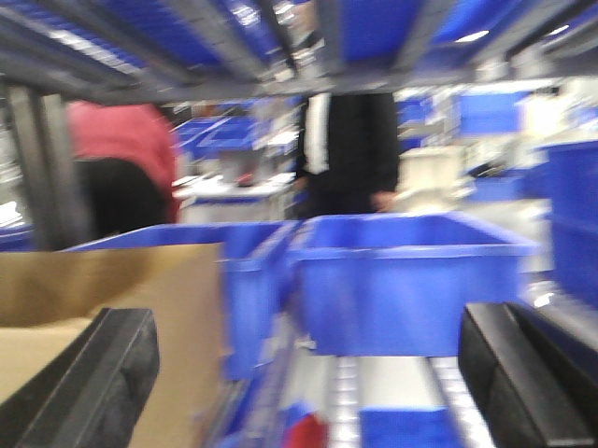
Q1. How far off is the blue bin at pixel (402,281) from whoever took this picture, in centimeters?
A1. 69.0

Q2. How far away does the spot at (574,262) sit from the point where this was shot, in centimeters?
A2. 86.5

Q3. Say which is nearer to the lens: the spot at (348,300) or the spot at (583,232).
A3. spot at (348,300)

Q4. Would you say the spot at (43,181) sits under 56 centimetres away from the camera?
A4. No.

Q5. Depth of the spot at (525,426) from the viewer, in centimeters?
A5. 8.4

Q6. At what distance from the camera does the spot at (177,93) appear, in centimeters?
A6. 93.6

